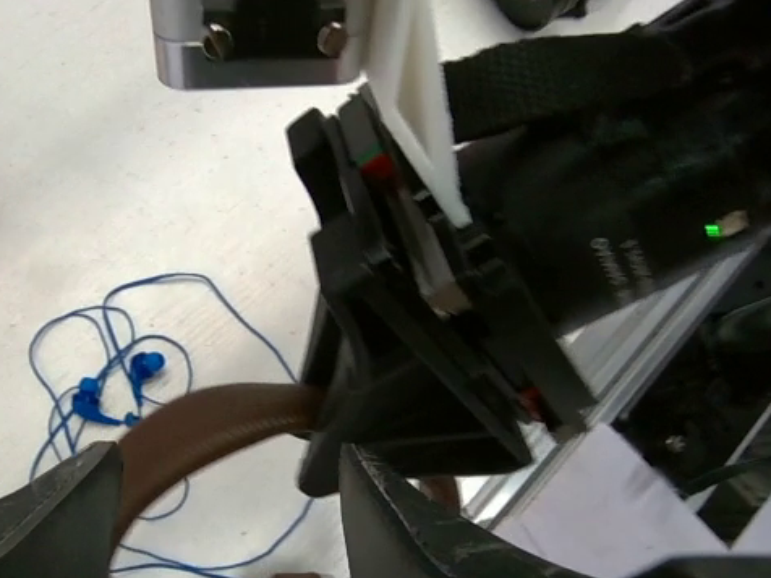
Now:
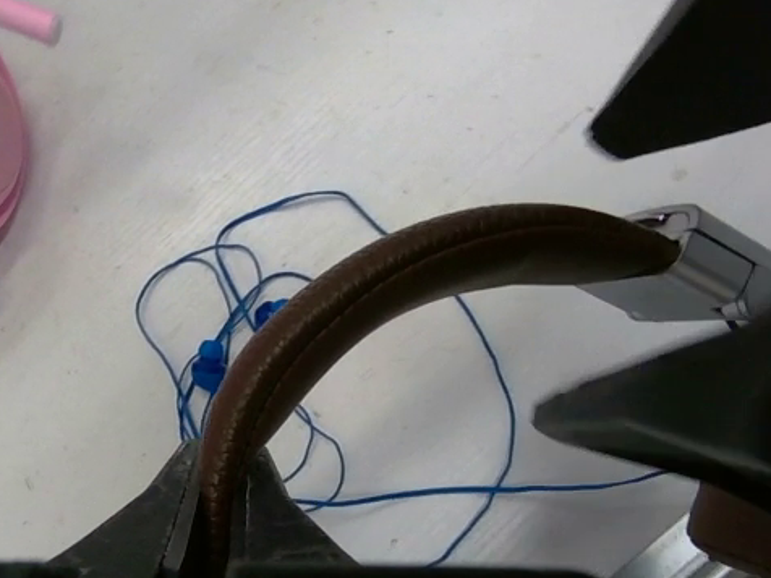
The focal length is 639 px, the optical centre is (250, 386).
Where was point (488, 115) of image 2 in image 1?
[297, 222]
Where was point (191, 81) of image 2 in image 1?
[73, 180]
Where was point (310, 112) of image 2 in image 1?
[168, 211]
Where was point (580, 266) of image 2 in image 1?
moved
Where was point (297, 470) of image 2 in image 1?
hidden
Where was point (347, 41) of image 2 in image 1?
[195, 161]
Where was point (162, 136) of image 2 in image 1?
[49, 221]
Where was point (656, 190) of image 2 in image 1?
hidden
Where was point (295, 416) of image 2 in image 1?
hidden
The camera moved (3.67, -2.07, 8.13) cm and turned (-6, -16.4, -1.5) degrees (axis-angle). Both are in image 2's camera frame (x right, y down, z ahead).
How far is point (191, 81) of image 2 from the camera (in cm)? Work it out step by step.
Same point in image 1: (73, 180)
Lens distortion: small
With the camera's turn undone = (73, 180) rotated by (6, 16.4, 1.5) degrees = (263, 110)
Parallax in x = 263 - 191 = 72 px
Pixels from centre = 263 - 250 = 13 px
Depth = (focal length * move right - pixels from centre * move ahead) / parallax = (639 * 3.67 - 13 * 8.13) / 72 = (2345.13 - 105.69) / 72 = 2239.44 / 72 = 31.1 cm
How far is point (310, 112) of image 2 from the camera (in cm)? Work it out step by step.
Same point in image 1: (168, 211)
Lens distortion: small
With the camera's turn undone = (168, 211) rotated by (6, 16.4, 1.5) degrees = (358, 135)
Parallax in x = 358 - 310 = 48 px
Pixels from centre = 358 - 250 = 108 px
Depth = (focal length * move right - pixels from centre * move ahead) / parallax = (639 * 3.67 - 108 * 8.13) / 48 = (2345.13 - 878.04) / 48 = 1467.09 / 48 = 30.6 cm
